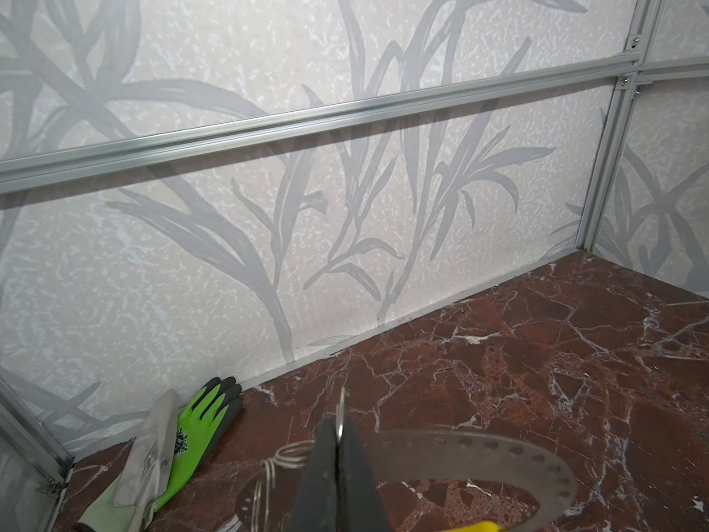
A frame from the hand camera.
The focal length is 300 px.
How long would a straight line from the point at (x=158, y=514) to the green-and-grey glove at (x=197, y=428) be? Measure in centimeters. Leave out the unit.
9.9
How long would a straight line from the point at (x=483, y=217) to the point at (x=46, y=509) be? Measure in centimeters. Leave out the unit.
88.2
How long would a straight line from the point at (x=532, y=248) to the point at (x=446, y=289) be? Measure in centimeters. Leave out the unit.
26.8
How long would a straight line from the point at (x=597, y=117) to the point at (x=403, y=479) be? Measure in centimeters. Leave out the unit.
80.1
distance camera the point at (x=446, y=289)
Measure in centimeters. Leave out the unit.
69.7
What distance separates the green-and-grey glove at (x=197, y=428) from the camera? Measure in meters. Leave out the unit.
0.443
